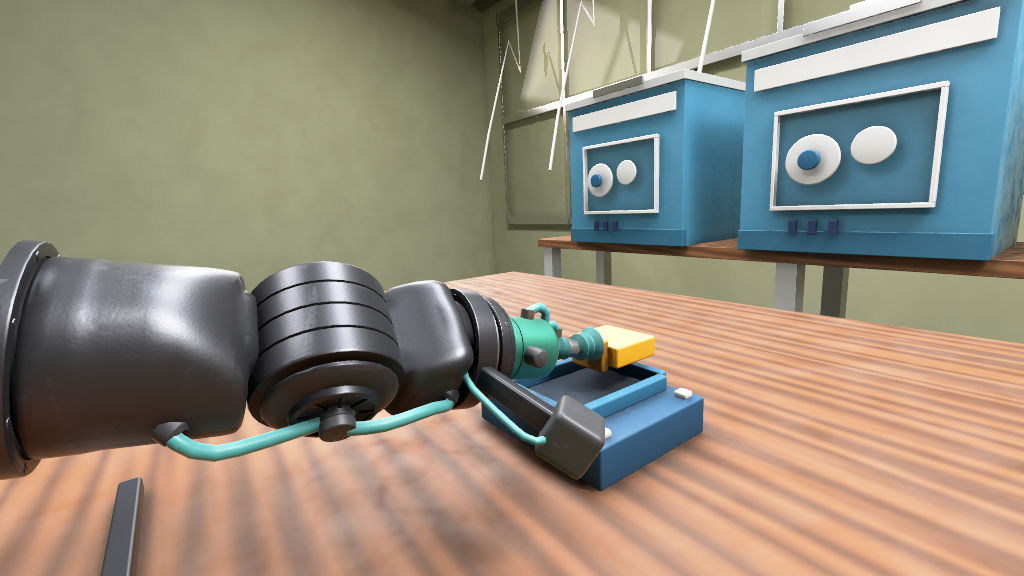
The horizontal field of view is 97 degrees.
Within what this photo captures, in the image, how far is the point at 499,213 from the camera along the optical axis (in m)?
4.989

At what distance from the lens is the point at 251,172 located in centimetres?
374.0

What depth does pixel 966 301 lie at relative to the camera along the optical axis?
2113 millimetres

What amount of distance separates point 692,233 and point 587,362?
143.1 cm

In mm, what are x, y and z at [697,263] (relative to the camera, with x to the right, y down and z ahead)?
(1293, -171, 3177)

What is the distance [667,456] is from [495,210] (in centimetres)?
484.4

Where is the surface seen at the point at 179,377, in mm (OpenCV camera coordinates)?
(-118, 32, 162)

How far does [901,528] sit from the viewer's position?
23.0cm

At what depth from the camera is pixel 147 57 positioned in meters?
3.276

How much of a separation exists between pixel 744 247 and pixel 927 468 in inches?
49.45

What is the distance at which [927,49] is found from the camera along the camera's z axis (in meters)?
1.021

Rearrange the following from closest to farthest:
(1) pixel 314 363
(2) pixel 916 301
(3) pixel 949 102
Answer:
1. (1) pixel 314 363
2. (3) pixel 949 102
3. (2) pixel 916 301

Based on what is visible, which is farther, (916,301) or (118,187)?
(118,187)

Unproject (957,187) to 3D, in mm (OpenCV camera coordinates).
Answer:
(999, -225, 1022)

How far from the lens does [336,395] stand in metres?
0.189

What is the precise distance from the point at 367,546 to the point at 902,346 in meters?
0.563

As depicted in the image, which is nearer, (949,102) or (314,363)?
(314,363)

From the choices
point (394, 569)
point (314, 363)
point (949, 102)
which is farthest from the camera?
point (949, 102)

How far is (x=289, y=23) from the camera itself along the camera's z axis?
12.402ft

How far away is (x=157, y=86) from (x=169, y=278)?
4258 millimetres

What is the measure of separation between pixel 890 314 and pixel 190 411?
300.7cm

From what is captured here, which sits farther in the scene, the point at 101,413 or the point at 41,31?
the point at 41,31

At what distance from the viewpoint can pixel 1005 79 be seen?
3.089 ft
